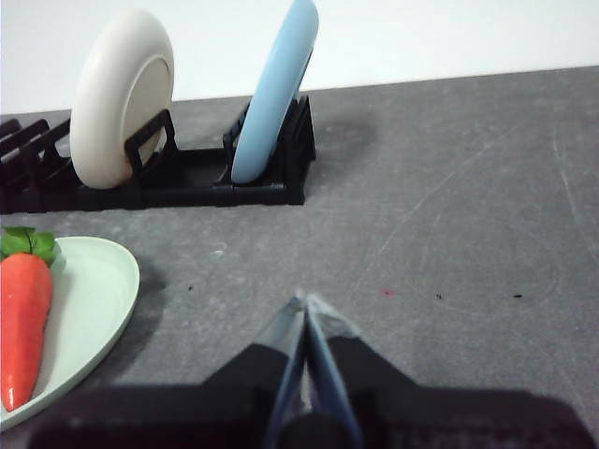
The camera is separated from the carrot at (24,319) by 29.2 centimetres.
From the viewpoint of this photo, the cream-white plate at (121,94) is 38.3 centimetres away.
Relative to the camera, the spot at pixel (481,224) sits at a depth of 36.2 centimetres.
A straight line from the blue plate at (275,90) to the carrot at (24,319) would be 25.1 centimetres long.
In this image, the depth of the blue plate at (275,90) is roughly 34.9 centimetres.
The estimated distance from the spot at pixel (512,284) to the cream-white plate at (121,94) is 36.1 centimetres.
